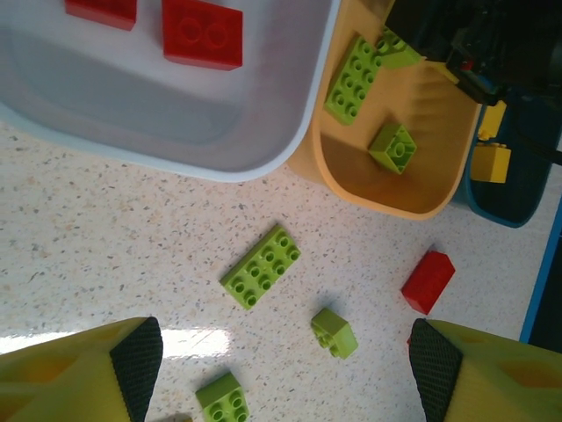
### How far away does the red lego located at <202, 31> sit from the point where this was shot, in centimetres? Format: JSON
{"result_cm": 19.4}

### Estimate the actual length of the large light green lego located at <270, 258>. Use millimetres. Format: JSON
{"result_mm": 61}

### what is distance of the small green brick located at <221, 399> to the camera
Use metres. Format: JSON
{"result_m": 0.253}

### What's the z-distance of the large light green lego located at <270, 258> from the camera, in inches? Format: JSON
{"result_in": 10.4}

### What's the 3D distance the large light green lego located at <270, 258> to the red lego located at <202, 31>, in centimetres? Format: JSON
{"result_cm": 16.0}

